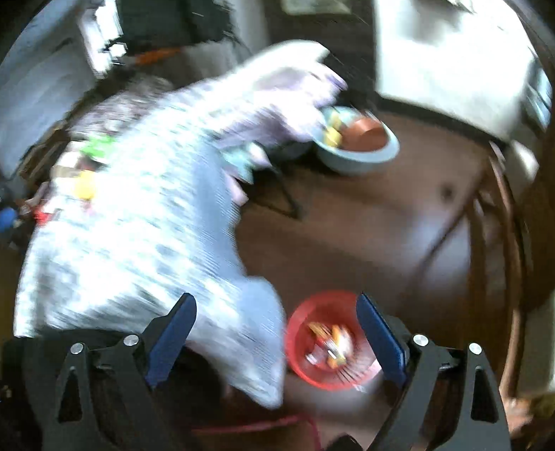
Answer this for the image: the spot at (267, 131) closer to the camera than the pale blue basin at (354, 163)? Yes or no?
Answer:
Yes
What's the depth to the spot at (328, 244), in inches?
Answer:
Roughly 28.2 inches
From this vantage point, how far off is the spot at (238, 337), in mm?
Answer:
Roughly 250 millimeters
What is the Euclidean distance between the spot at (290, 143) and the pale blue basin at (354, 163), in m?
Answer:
Roughly 0.330 meters
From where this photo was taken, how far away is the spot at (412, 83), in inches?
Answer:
Roughly 36.1 inches
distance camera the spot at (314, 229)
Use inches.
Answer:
Roughly 29.8 inches
